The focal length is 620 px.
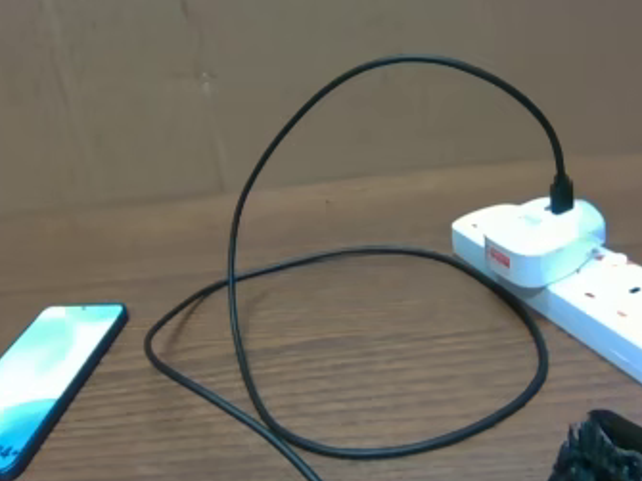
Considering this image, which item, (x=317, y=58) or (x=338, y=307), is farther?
(x=317, y=58)

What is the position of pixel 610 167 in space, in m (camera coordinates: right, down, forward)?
(0.254, -0.065, 0.564)

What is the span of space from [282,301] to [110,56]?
1.039 feet

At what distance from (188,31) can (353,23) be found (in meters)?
0.15

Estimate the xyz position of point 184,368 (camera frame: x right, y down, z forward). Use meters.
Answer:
(-0.089, 0.083, 0.401)

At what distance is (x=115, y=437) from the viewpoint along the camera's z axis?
35.5 centimetres

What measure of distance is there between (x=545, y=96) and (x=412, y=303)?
0.875 feet

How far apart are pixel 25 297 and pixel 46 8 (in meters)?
0.28

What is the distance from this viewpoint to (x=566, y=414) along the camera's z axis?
32.8 centimetres

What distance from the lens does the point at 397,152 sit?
0.61 meters

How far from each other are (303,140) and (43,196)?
0.30 meters

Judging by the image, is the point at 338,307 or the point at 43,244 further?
the point at 43,244

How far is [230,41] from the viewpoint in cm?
57.3

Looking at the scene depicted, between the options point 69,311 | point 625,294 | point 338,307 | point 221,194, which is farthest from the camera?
point 221,194

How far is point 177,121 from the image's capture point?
614 mm

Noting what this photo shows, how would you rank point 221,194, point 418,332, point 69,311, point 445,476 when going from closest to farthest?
point 445,476 → point 418,332 → point 69,311 → point 221,194

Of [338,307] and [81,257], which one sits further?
[81,257]

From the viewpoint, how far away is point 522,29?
548 millimetres

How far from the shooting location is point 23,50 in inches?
23.29

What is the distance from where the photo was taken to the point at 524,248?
1.231ft

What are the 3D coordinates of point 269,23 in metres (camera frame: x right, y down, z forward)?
(-0.048, -0.200, 0.563)

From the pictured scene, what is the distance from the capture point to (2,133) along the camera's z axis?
2.083 ft

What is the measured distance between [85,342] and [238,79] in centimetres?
29.1
